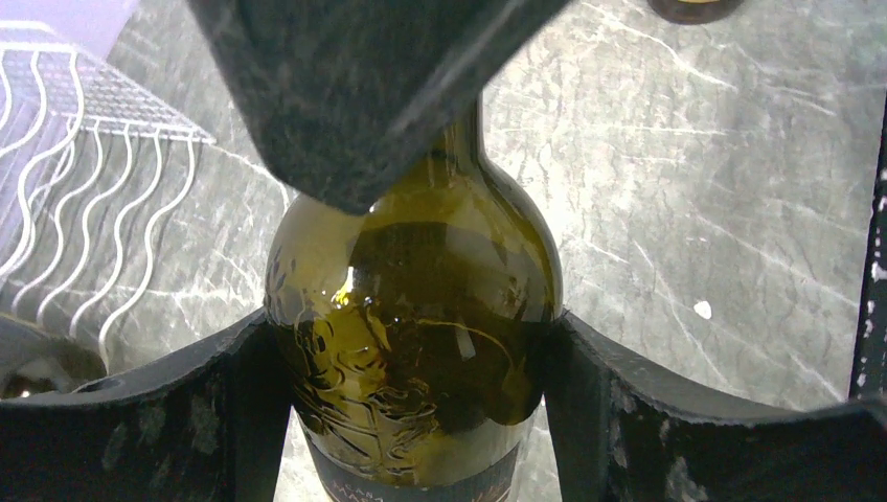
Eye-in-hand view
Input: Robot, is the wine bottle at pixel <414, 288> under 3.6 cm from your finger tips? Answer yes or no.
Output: No.
